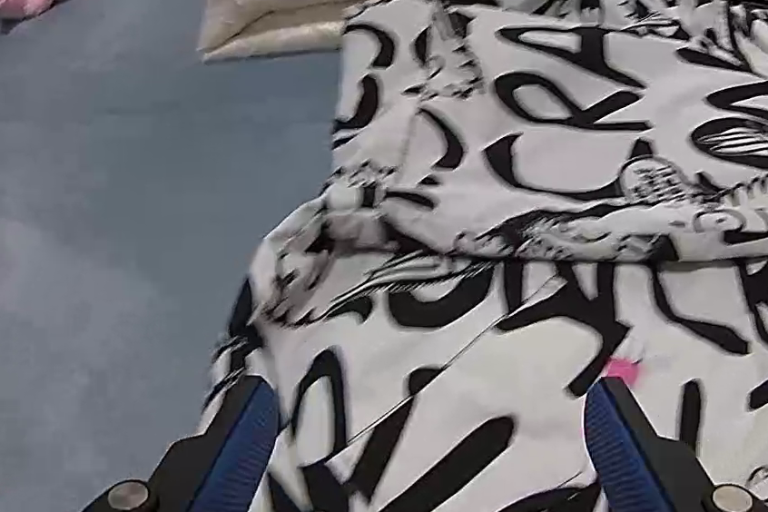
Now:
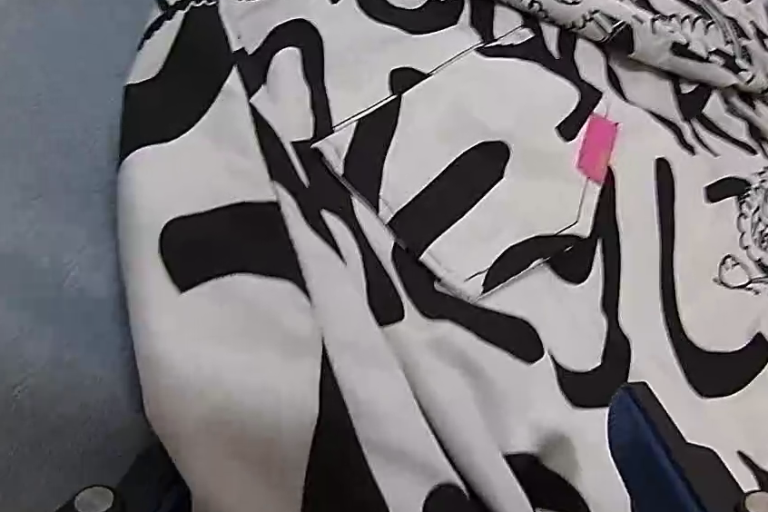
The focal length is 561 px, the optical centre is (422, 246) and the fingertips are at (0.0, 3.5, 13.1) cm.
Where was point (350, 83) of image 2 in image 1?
[368, 399]
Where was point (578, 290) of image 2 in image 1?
out of view
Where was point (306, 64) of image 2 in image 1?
[334, 389]
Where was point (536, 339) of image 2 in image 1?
out of view
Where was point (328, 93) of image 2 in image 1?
[346, 413]
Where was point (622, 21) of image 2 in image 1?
[659, 234]
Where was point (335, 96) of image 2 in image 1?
[353, 414]
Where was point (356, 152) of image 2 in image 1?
[366, 457]
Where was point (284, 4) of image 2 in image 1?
[322, 333]
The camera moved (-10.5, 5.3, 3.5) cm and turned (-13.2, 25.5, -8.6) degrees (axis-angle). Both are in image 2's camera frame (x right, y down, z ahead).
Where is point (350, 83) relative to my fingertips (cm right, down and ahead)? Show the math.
Match in image 1: (368, 399)
Lens distortion: small
Without the rotation = (368, 399) rotated by (13.2, -25.5, 8.6) degrees = (76, 247)
Shift in x = 76 − 350 = -274 px
Pixels from centre = 76 − 422 = -346 px
Depth = (focal length × move right − pixels from centre × move ahead) ÷ shift = (561 × (-10.5) − (-346) × 3.5) ÷ (-274) = (-5890.5 − (-1211)) ÷ (-274) = -4679.5 ÷ (-274) = 17.1 cm
Right of the camera ≈ -2.3 cm
Down from the camera ≈ -5.1 cm
From the fingertips = (right, down, depth) − fingertips = (-2.3, -5.1, 17.1) − (0.0, 3.5, 13.1) = (-2.3, -8.6, 4.0) cm
Is that point where the fingertips would close? no
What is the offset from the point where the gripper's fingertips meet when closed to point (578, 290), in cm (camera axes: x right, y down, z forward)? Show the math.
Match in image 1: out of view, so can't triangulate
Estimated depth ≈ 18.5 cm
Right of the camera ≈ 5.3 cm
Down from the camera ≈ 1.5 cm
From the fingertips = (right, down, depth) − fingertips = (5.3, 1.5, 18.5) − (0.0, 3.5, 13.1) = (5.3, -2.0, 5.4) cm
Is that point where the fingertips would close? no
